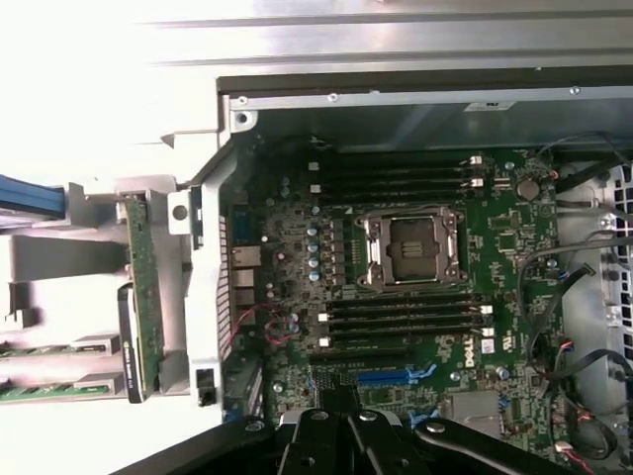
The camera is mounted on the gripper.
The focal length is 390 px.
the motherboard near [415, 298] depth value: 360 mm
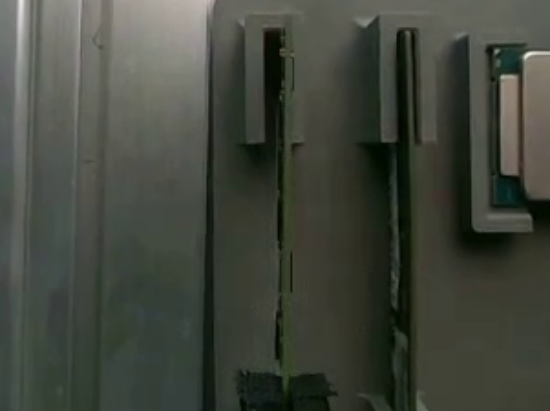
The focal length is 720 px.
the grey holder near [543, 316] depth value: 222 mm
